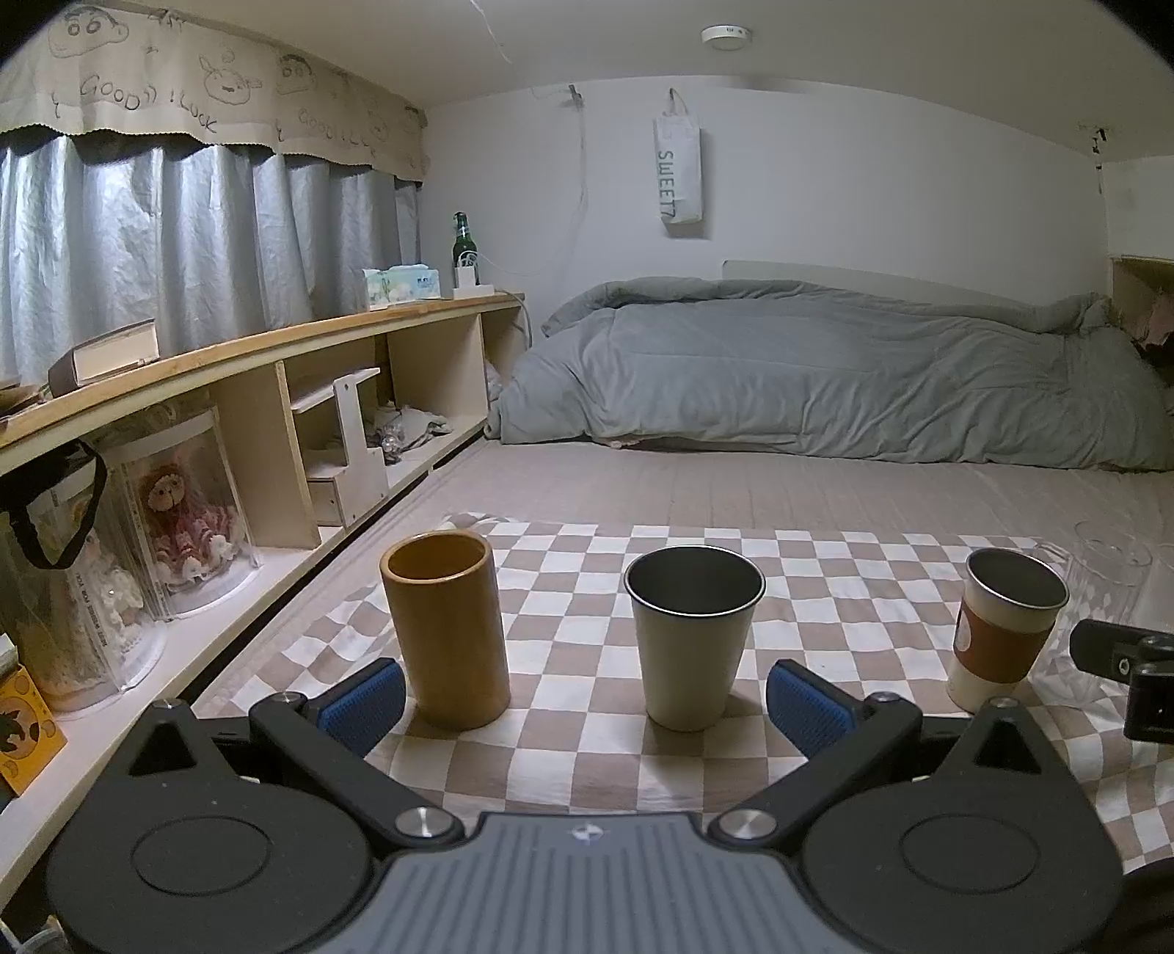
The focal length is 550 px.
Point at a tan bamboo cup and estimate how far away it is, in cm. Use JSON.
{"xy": [446, 632], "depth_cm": 31.5}
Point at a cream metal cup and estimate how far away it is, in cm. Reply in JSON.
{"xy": [694, 637], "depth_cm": 29.4}
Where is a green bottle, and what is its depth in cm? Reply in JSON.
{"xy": [464, 243], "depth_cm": 134.6}
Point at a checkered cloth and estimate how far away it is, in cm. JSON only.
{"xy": [558, 764], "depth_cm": 32.2}
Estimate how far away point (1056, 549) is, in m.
0.499
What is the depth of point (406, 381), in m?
1.253
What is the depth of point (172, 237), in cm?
60.5
